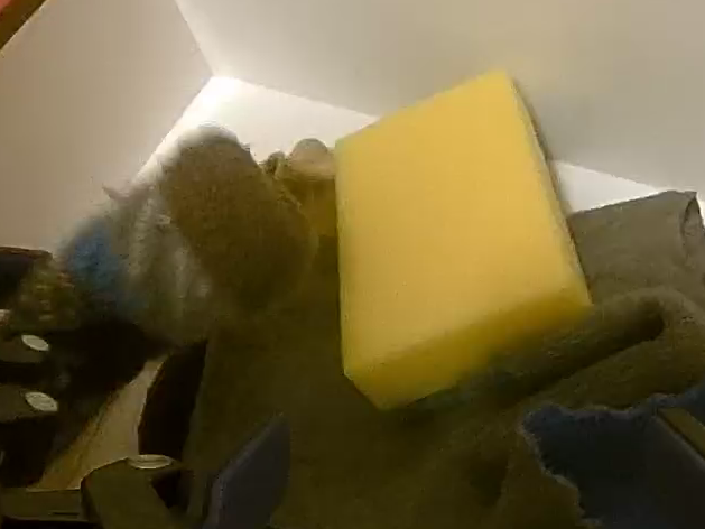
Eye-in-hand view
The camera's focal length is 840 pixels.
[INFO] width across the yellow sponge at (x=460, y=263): 7.1 cm.
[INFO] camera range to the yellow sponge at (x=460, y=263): 24.3 cm.
